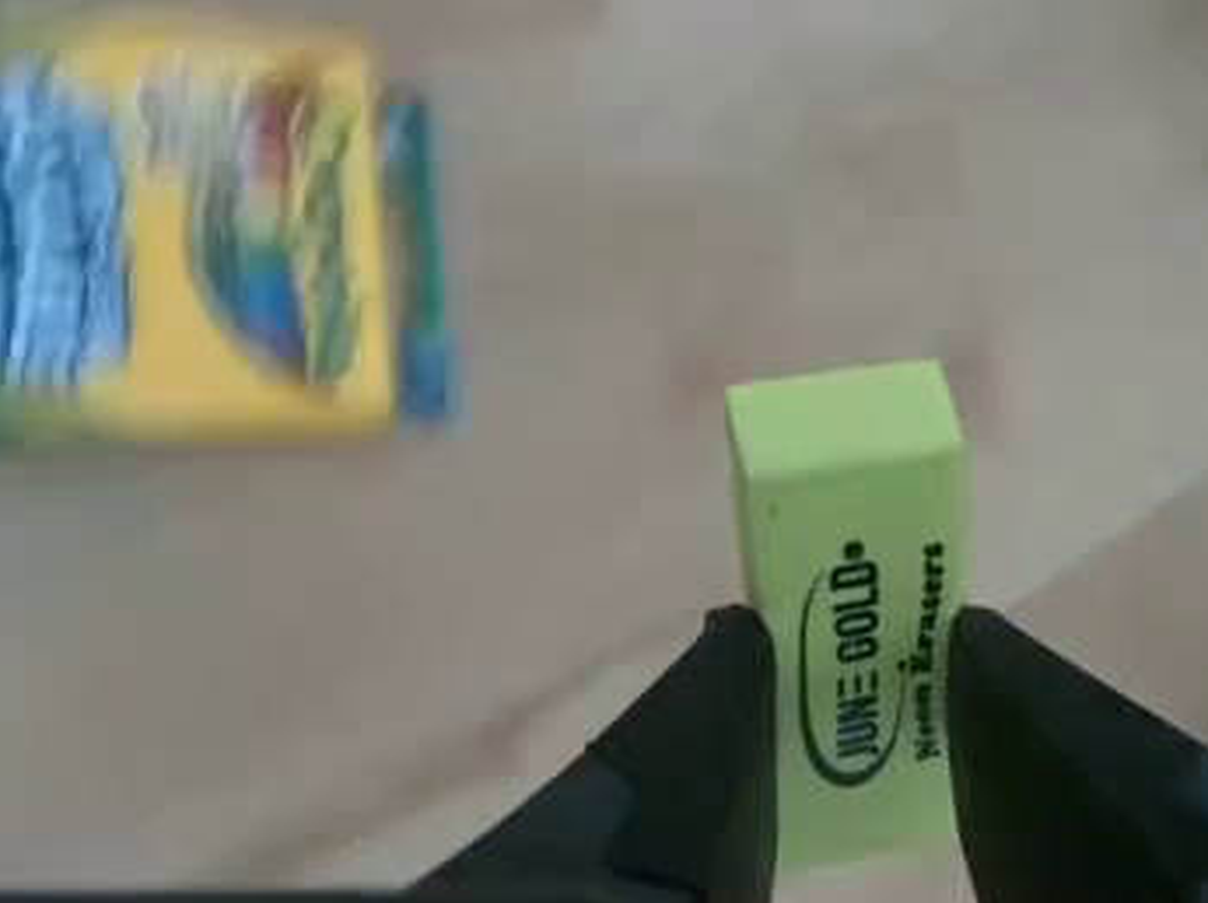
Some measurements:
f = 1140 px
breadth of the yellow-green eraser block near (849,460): 2 centimetres.
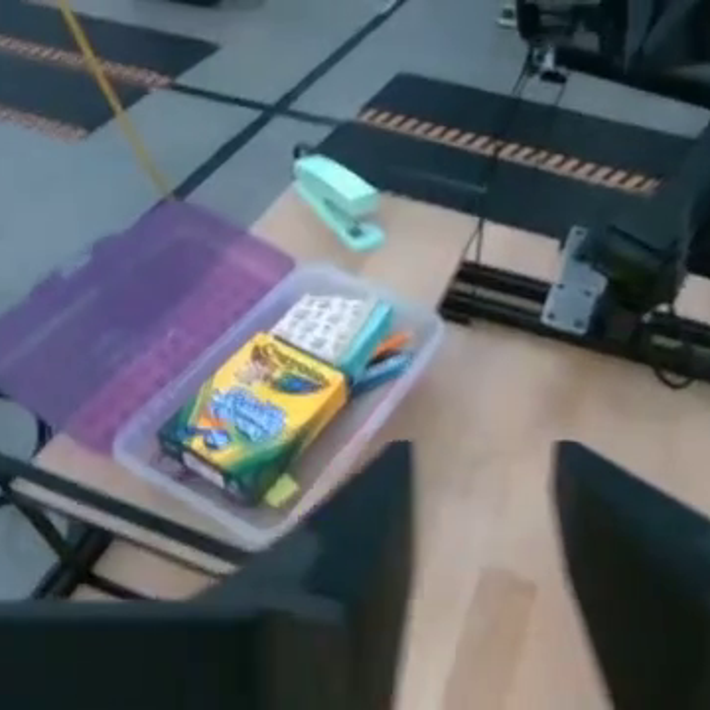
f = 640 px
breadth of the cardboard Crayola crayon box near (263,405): 10 centimetres.
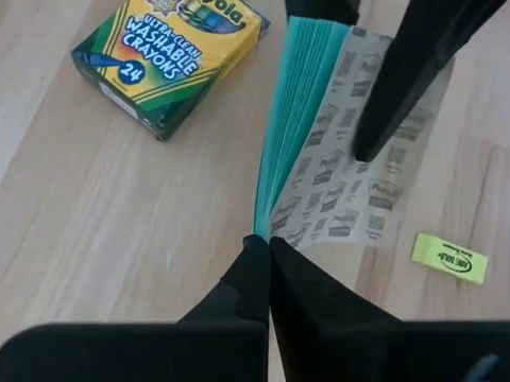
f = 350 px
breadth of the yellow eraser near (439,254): 2 centimetres.
